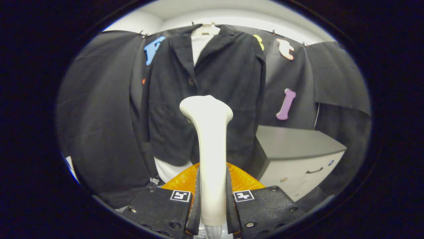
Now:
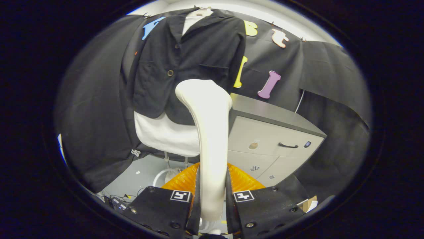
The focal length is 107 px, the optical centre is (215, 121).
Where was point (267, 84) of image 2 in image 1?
[284, 105]
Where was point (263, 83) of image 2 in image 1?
[281, 105]
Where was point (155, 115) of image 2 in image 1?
[180, 164]
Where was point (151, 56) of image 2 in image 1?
[161, 94]
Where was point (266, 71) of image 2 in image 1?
[282, 91]
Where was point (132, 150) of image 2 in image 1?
[151, 179]
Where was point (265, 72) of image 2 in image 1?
[280, 92]
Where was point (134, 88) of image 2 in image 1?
[148, 132]
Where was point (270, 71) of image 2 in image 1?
[285, 90]
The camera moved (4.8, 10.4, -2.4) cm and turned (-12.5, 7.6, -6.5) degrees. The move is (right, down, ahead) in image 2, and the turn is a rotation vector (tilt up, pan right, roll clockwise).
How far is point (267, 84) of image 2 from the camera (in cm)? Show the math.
In image 1: (284, 105)
Lens distortion: too large to triangulate
Estimated depth ≈ 80.4 cm
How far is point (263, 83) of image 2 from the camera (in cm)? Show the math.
In image 1: (281, 105)
Lens distortion: too large to triangulate
Estimated depth ≈ 79.9 cm
